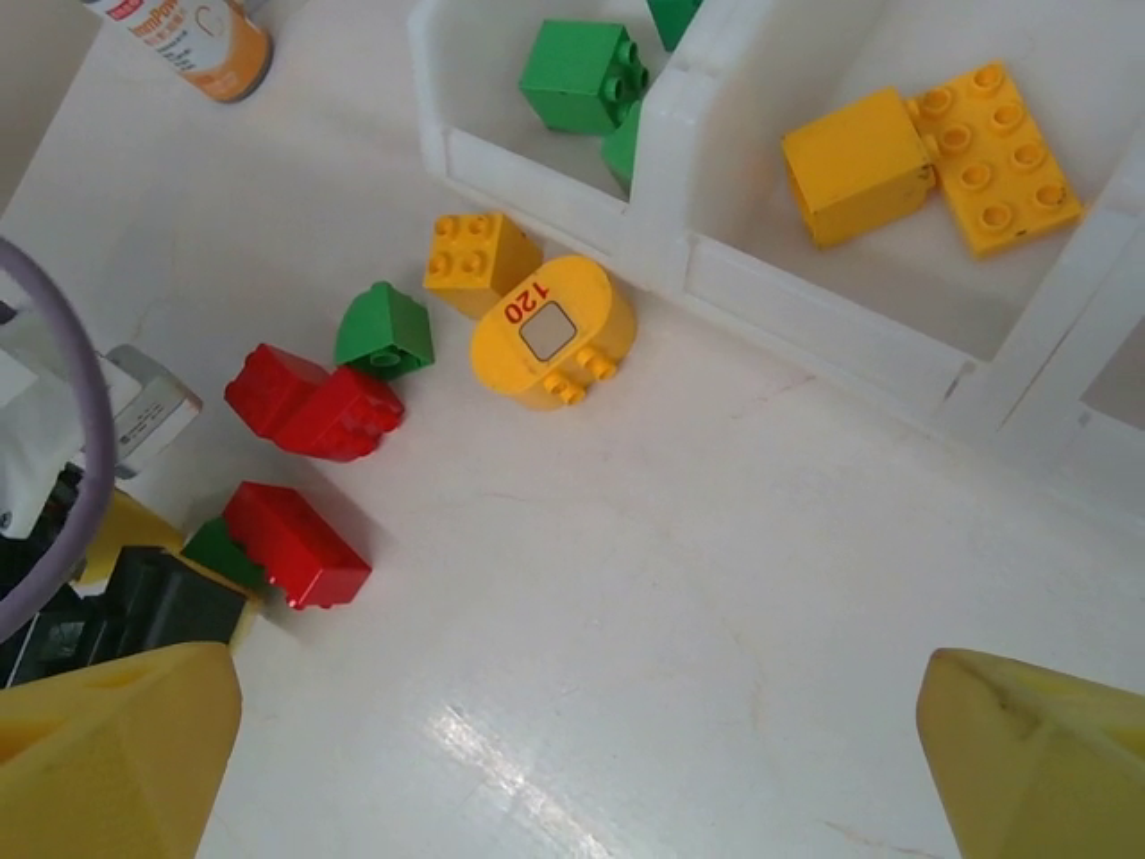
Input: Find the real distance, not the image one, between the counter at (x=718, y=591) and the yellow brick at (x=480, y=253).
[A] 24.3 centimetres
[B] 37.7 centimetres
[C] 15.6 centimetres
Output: [C]
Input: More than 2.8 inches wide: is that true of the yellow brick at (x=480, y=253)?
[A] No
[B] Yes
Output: [A]
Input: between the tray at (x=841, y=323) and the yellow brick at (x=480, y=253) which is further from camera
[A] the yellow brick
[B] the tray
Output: [A]
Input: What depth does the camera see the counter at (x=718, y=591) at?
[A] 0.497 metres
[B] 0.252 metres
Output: [B]
